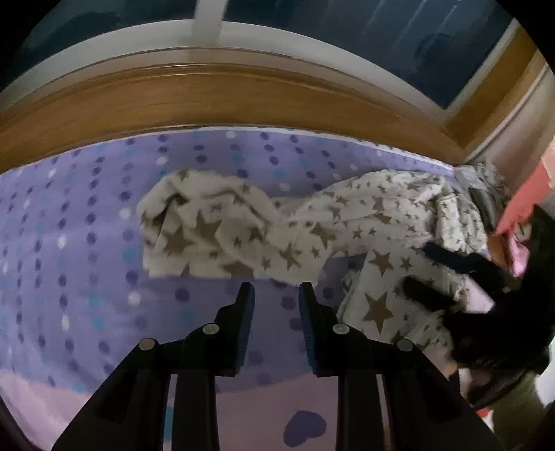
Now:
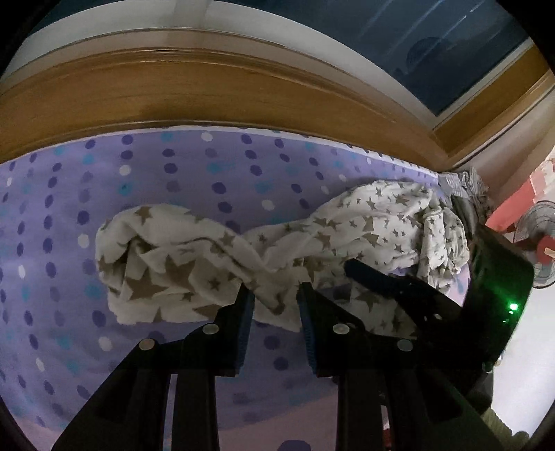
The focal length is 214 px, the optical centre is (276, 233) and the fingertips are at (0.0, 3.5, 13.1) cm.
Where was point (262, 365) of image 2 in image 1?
[278, 325]
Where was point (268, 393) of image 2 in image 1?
[283, 354]
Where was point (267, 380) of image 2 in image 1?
[282, 340]
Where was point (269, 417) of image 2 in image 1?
[283, 380]
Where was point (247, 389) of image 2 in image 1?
[262, 348]
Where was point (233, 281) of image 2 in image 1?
[254, 242]
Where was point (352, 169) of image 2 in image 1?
[363, 160]
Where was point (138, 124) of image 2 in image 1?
[172, 126]
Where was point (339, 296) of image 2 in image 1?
[352, 266]
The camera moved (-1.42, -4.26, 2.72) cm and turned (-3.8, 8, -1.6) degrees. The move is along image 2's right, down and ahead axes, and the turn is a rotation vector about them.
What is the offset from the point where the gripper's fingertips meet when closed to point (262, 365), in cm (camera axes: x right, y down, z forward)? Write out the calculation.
Same point in image 1: (278, 325)
Lens distortion: too large to triangulate
Estimated depth ≈ 15.7 cm
Right of the camera ≈ -1.2 cm
Down from the camera ≈ 11.2 cm
Offset = (right, down, depth) - fingertips = (-1.2, 11.2, 15.7) - (0.0, 3.5, 13.1) = (-1.2, 7.7, 2.6) cm
Between the fingers? no
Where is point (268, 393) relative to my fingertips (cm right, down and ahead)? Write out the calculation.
Same point in image 1: (283, 354)
Lens distortion: too large to triangulate
Estimated depth ≈ 14.8 cm
Right of the camera ≈ -0.7 cm
Down from the camera ≈ 13.9 cm
Offset = (right, down, depth) - fingertips = (-0.7, 13.9, 14.8) - (0.0, 3.5, 13.1) = (-0.7, 10.4, 1.7) cm
Between the fingers? no
